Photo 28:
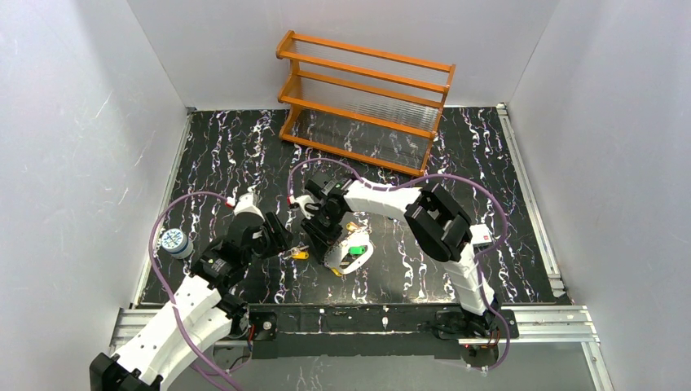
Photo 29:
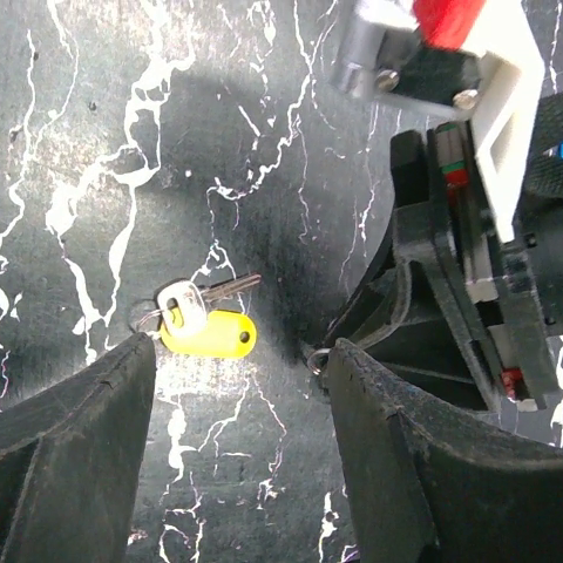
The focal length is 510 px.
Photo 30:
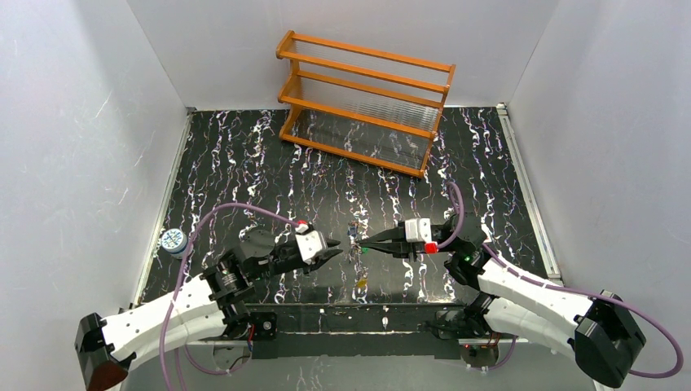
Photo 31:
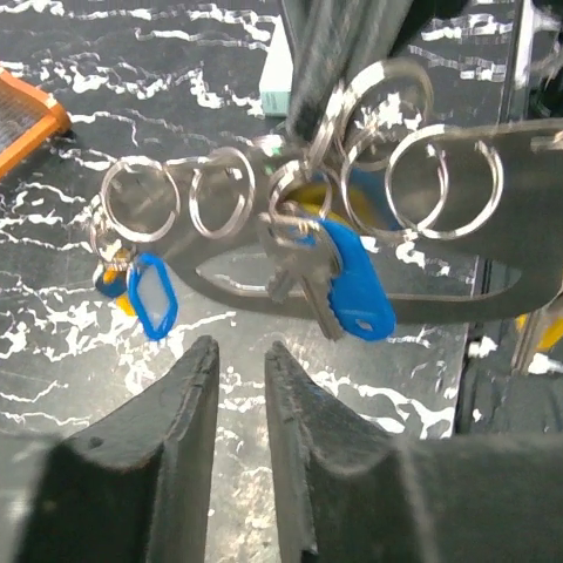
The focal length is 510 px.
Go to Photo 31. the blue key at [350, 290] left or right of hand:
right
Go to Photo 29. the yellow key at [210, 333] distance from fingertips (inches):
3.6
